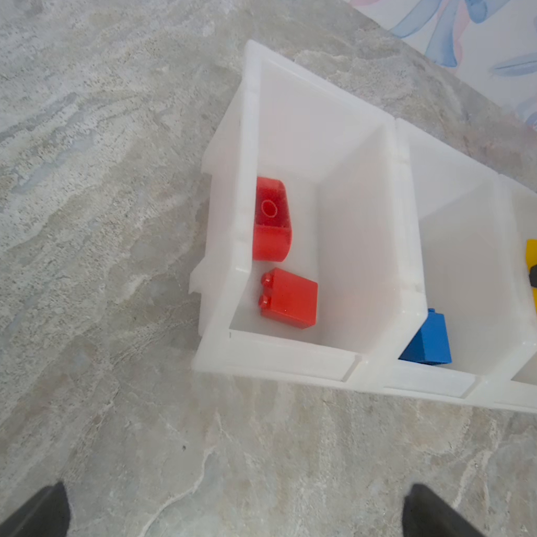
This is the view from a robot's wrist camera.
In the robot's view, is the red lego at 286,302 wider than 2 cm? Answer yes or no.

Yes.

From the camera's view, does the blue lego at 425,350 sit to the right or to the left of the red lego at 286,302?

Right.

